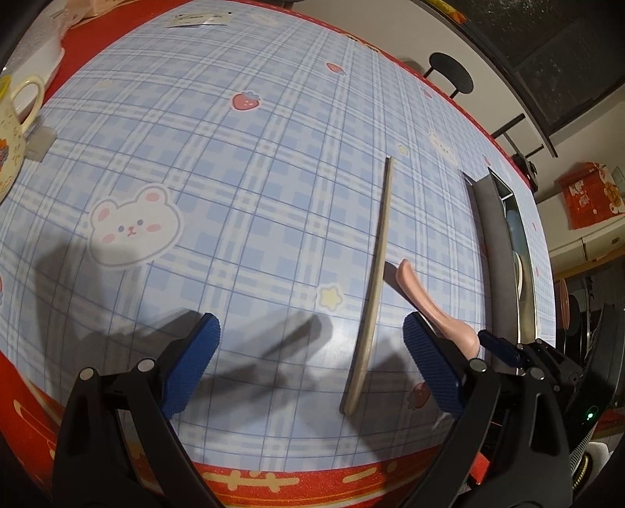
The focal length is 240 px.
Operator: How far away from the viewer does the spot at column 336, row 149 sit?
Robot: It's roughly 19.7 cm from the lens.
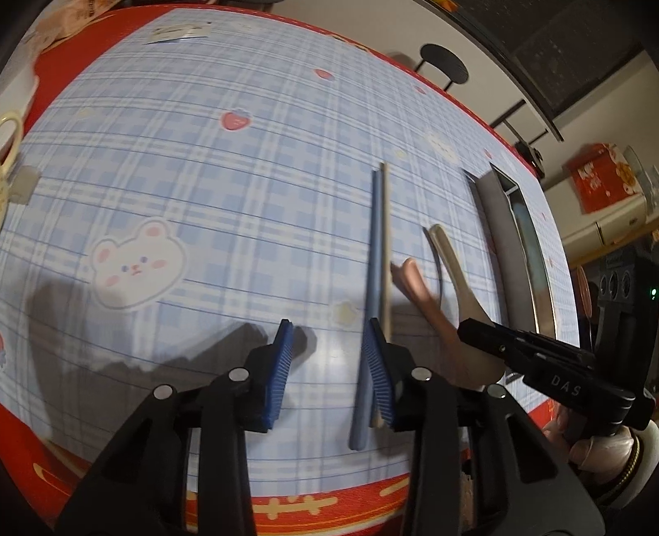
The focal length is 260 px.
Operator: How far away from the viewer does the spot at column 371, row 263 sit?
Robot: It's roughly 18.7 cm from the lens.
